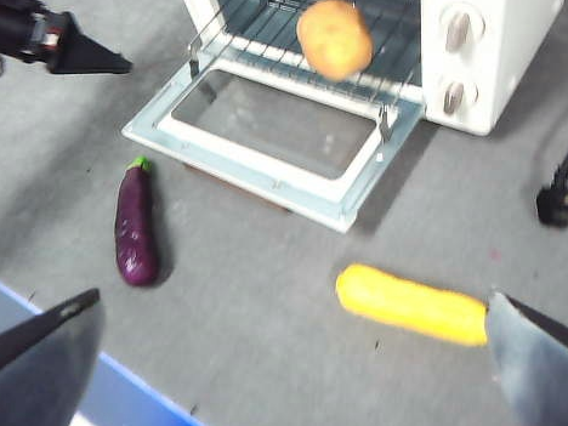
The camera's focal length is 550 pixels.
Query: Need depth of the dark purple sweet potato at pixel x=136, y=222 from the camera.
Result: It's about 21.3 in away.
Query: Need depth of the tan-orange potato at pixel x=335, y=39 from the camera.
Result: It's about 18.9 in away.
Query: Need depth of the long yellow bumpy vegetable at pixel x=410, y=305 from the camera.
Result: It's about 17.2 in away.
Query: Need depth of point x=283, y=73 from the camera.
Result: It's about 23.7 in away.
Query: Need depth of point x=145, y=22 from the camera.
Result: It's about 30.4 in away.
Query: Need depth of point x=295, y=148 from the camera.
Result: It's about 23.5 in away.
